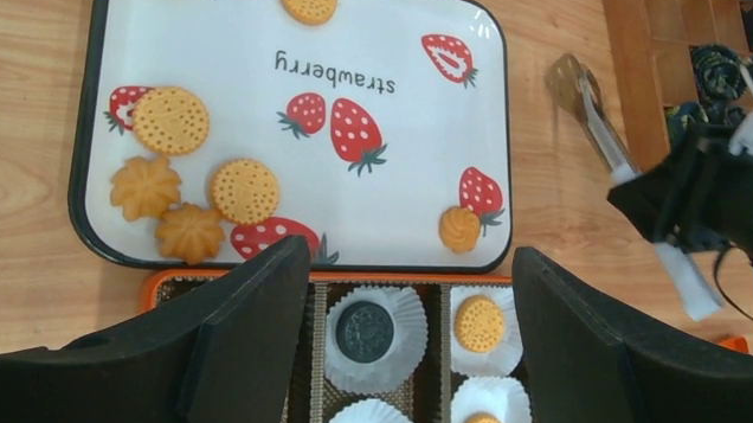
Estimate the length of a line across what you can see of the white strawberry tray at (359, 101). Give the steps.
True size ≈ 36.2 cm
Opposite edges: (85, 81), (506, 87)
Size in the image = √((506 - 85)² + (87 - 81)²) = 421 px
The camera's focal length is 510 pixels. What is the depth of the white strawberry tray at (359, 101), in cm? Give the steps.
Distance = focal length · true size / size in the image = 510 · 36.2 / 421 = 43.9 cm
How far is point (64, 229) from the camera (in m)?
0.313
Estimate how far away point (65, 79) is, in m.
0.326
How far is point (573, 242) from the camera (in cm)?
55.0
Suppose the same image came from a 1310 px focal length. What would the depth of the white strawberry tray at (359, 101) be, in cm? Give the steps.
Distance = focal length · true size / size in the image = 1310 · 36.2 / 421 = 112.6 cm
